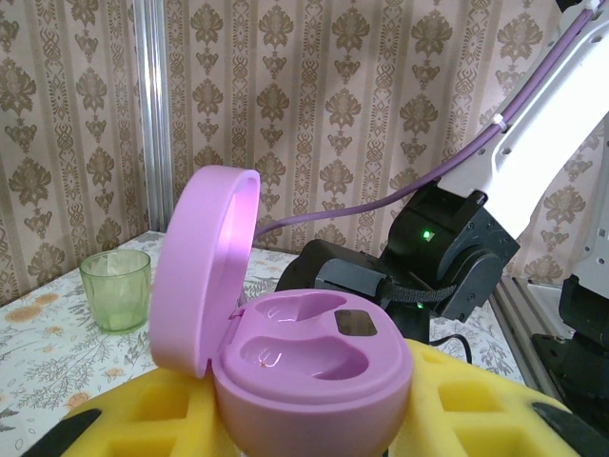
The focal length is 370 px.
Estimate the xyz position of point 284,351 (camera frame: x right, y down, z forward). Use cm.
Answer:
(-0.5, 2.5, 7.7)

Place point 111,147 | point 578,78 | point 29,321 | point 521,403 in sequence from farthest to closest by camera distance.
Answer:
1. point 111,147
2. point 29,321
3. point 578,78
4. point 521,403

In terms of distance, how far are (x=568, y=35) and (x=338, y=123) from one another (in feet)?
1.581

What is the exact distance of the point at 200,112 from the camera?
778mm

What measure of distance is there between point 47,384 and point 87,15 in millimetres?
569

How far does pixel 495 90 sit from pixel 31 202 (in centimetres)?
78.0

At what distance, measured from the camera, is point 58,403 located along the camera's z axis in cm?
37.3

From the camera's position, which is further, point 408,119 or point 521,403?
point 408,119

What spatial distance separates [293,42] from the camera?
0.693 metres

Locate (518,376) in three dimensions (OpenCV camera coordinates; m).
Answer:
(0.264, 0.185, 0.460)

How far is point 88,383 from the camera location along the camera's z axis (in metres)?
0.401

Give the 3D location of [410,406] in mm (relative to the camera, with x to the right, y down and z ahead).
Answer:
(18, 31, 65)

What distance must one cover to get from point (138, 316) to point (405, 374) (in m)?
0.494

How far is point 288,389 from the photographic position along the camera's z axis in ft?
0.191

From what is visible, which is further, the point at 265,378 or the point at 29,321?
the point at 29,321

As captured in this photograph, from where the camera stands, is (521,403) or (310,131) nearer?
(521,403)

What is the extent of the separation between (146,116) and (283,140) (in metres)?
0.297

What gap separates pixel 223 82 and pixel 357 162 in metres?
0.316

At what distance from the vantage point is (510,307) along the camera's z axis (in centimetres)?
62.0

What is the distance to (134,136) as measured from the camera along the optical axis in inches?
30.17

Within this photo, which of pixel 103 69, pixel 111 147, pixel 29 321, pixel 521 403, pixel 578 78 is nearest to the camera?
pixel 521 403

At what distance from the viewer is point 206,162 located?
810mm

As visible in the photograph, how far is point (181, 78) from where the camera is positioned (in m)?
0.764
